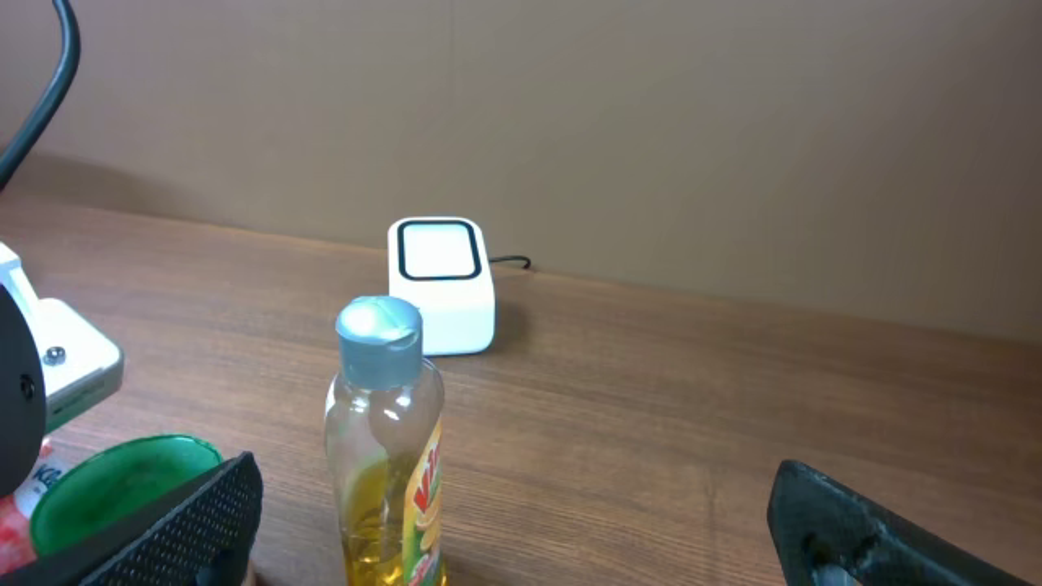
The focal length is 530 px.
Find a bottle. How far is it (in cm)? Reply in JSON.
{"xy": [385, 399], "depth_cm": 19.6}
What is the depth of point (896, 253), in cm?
55.3
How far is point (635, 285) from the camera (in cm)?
62.4
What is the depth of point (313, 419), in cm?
37.9
